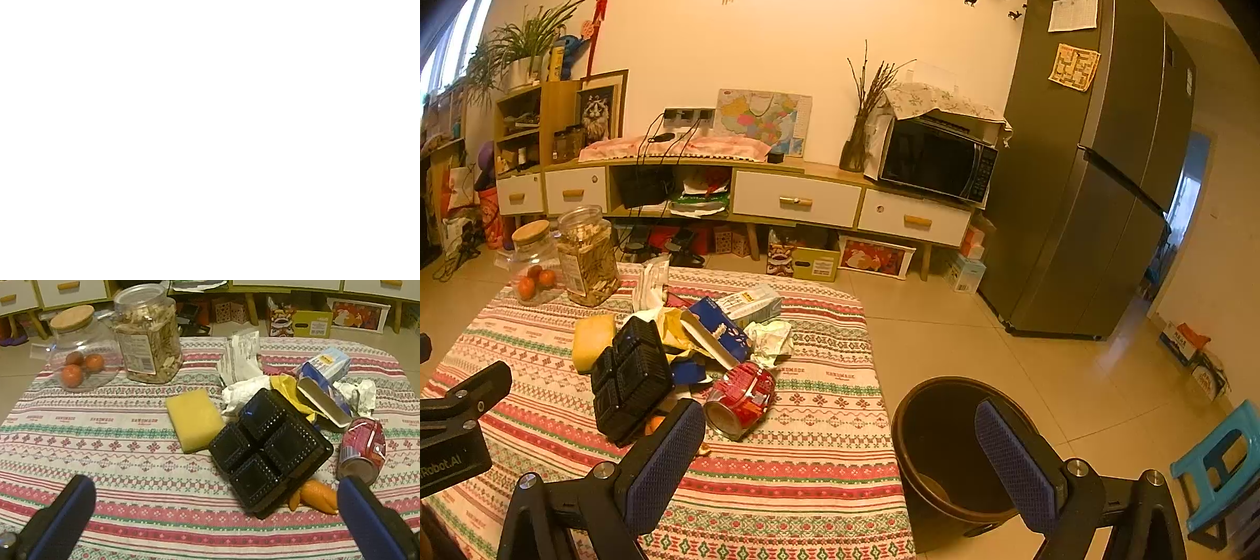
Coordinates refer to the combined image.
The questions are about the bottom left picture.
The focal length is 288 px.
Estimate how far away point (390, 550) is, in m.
0.064
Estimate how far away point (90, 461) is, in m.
0.352
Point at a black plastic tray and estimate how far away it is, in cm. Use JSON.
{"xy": [270, 448], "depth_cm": 28.6}
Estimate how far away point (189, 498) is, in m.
0.310
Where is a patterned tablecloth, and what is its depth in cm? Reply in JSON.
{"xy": [144, 552], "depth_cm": 25.9}
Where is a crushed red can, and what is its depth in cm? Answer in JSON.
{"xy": [363, 443], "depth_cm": 32.4}
